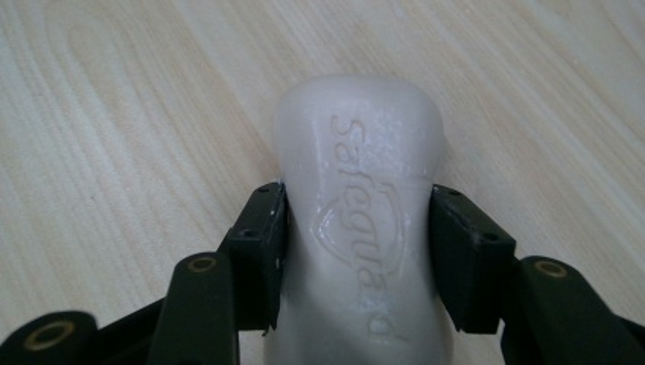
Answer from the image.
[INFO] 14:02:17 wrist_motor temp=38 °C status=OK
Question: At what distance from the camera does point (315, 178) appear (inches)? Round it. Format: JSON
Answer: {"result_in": 3}

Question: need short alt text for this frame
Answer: White Safeguard soap bar between black gripper jaws

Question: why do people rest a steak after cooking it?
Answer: Resting lets the juices settle so less runs out when you cut it.

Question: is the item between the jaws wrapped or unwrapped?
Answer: It's unwrapped, with its bare surface showing.

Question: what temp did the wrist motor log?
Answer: 38 °C

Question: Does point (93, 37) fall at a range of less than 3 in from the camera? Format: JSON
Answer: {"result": false}

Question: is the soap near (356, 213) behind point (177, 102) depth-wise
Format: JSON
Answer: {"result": false}

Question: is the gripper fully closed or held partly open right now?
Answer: It's partly open, with a jaw on either side of the object between them.

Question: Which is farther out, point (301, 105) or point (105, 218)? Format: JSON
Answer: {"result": "point (105, 218)"}

